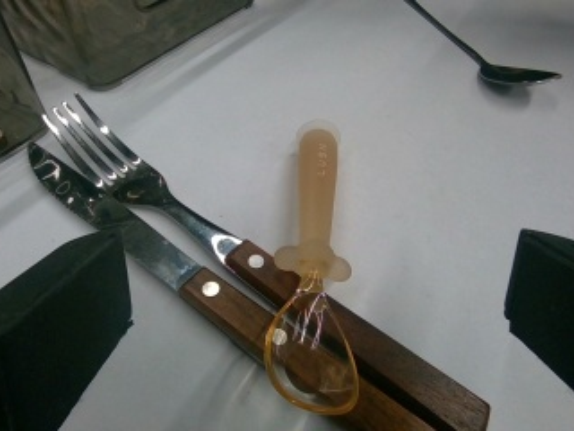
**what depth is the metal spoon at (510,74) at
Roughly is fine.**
Approximately 0.24 m.

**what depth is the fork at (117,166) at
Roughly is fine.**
Approximately 0.17 m.

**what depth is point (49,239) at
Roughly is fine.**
Approximately 0.15 m.

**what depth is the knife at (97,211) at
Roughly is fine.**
Approximately 0.15 m.

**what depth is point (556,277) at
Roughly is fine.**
Approximately 0.07 m.

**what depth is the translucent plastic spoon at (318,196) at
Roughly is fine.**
Approximately 0.15 m.

